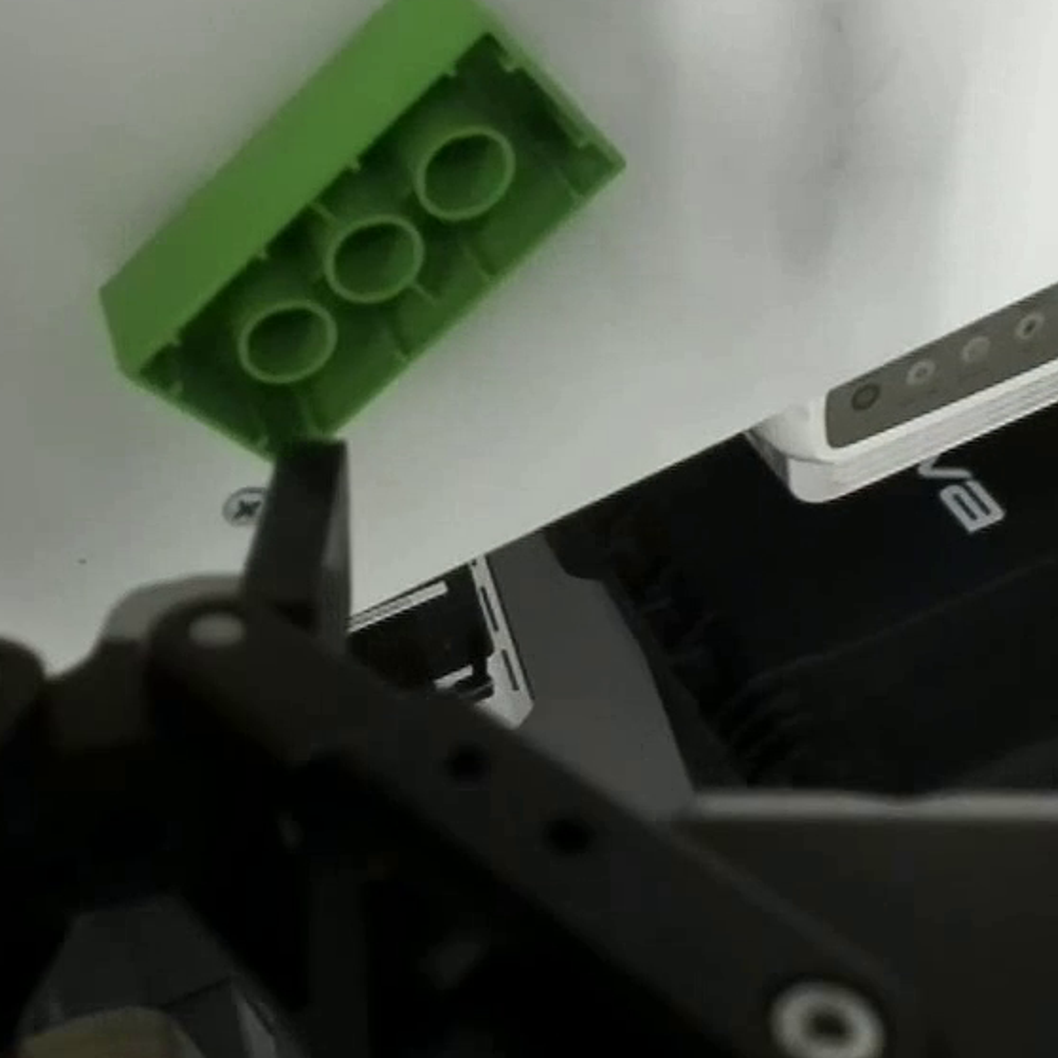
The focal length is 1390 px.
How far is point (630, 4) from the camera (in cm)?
19.4
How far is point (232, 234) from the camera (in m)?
0.181
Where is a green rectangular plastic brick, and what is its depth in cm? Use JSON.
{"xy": [429, 158], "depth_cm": 17.7}
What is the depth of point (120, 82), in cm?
17.7
